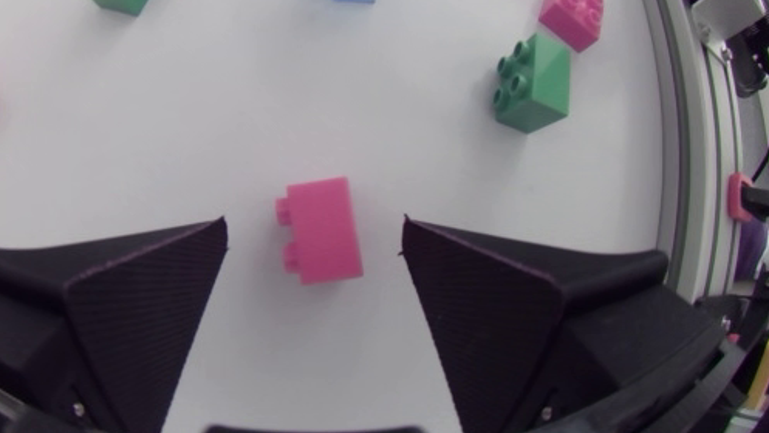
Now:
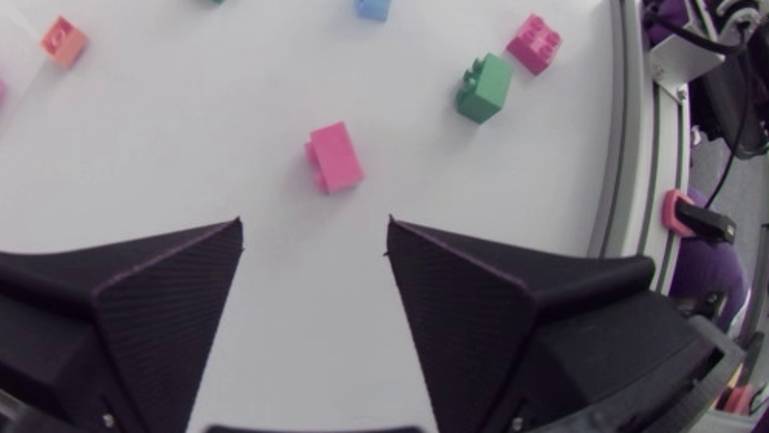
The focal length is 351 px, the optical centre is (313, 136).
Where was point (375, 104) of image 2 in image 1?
[380, 129]
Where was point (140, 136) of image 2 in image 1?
[63, 222]
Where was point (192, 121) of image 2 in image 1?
[121, 194]
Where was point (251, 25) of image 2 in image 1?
[181, 38]
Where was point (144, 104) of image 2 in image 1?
[60, 176]
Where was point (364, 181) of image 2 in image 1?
[381, 249]
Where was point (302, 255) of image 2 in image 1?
[309, 362]
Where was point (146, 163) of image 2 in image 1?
hidden
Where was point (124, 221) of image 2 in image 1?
hidden
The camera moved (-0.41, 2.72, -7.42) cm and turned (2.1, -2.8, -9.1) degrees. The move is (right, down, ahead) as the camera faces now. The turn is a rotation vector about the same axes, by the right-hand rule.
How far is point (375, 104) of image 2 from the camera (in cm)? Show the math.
Match in image 1: (380, 129)
Lens distortion: small
Corrected for the turn = (380, 129) rotated by (-2.1, 2.8, 9.1) degrees = (397, 154)
Shift in y = 154 − 104 = 50 px
Pixels from centre = 154 − 136 = 18 px
Depth = (focal length × move down − pixels from centre × move ahead) ÷ shift = (351 × 2.72 − 18 × (-7.42)) ÷ 50 = (954.72 − (-133.56)) ÷ 50 = 1088.28 ÷ 50 = 21.8 cm
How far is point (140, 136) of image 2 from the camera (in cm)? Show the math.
Match in image 1: (63, 222)
Lens distortion: too large to triangulate
Depth ≈ 21.4 cm
